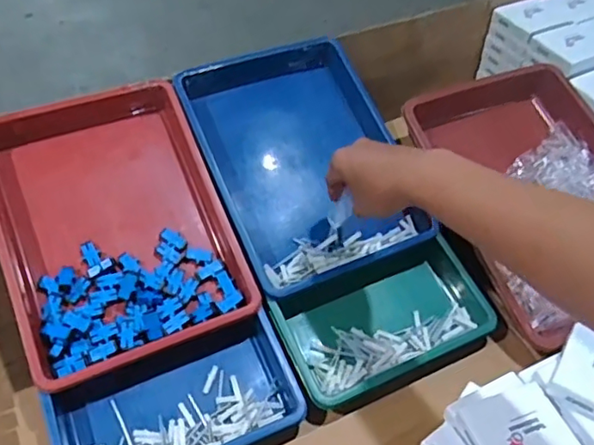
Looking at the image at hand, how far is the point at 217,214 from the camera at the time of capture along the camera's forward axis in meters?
0.651

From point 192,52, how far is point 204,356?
2290mm

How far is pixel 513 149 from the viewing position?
0.846 metres

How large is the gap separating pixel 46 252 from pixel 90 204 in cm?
7.3

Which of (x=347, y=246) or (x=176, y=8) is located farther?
(x=176, y=8)

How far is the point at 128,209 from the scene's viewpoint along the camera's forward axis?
67.8 centimetres

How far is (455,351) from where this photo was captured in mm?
656

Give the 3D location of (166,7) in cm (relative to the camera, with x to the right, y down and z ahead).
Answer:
(-62.0, -102.2, 270.5)

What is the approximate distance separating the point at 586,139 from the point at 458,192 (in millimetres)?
426

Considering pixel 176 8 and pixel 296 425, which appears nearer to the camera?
pixel 296 425

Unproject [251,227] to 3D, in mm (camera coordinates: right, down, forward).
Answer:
(-55, 6, 684)

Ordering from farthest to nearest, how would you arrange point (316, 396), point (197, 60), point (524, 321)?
point (197, 60) > point (524, 321) > point (316, 396)

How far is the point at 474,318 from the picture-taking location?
66.6 cm

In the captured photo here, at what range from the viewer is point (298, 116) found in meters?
0.745

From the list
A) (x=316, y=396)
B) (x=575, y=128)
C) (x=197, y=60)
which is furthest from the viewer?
(x=197, y=60)

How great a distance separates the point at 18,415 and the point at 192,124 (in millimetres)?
370

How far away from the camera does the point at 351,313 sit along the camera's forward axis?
2.159 feet

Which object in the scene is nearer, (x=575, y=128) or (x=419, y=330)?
(x=419, y=330)

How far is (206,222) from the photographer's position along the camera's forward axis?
0.664 m

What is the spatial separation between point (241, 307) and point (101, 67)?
7.163 ft

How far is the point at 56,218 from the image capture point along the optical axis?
2.087 ft

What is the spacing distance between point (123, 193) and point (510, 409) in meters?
0.480

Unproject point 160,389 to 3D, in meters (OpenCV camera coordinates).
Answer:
(-0.144, 0.176, 0.601)
